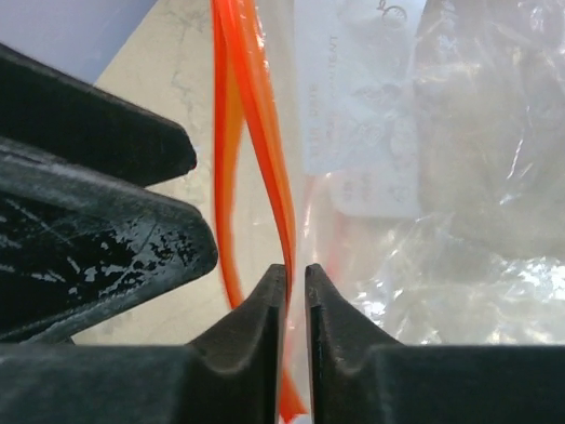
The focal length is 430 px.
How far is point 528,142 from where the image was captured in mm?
242

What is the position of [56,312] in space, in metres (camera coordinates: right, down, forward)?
(-0.038, 0.017, 0.071)

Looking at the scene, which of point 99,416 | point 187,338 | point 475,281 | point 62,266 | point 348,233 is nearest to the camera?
point 99,416

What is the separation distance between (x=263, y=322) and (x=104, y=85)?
449 millimetres

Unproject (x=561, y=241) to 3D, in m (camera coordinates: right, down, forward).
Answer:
(0.148, 0.016, 0.217)

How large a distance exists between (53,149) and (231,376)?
3.33 inches

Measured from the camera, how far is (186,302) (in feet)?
1.058

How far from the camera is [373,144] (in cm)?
27.3

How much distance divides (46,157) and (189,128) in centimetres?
32.8

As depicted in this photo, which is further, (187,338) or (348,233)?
(187,338)

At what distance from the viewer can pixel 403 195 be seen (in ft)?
0.855

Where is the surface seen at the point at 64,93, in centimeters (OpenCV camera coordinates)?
(-5.1, -2.7, 10.1)

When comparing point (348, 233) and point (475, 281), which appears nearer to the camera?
point (475, 281)

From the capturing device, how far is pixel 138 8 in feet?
1.633

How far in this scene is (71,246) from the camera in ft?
0.220

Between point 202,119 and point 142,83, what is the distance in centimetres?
10.5

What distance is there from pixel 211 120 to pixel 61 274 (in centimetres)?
31.7

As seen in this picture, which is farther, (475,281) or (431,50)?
(431,50)

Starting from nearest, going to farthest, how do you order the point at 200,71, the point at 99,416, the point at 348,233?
the point at 99,416
the point at 348,233
the point at 200,71

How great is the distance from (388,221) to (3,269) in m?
0.225

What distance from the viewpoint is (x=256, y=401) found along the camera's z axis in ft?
0.222

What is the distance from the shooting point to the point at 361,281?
0.856ft

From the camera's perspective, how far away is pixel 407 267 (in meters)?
0.249
